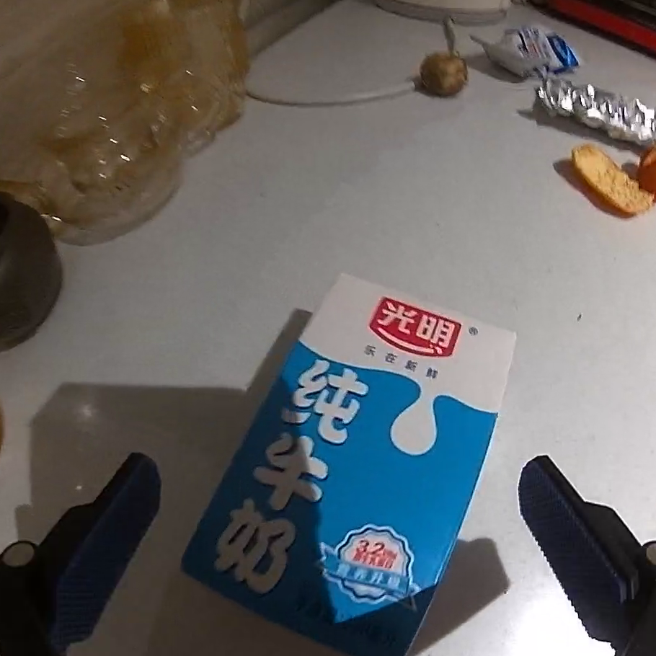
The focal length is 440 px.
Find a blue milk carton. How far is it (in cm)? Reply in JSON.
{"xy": [329, 528], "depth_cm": 10.8}
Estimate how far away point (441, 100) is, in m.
0.271
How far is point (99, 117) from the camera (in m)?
0.185
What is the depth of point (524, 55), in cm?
26.5
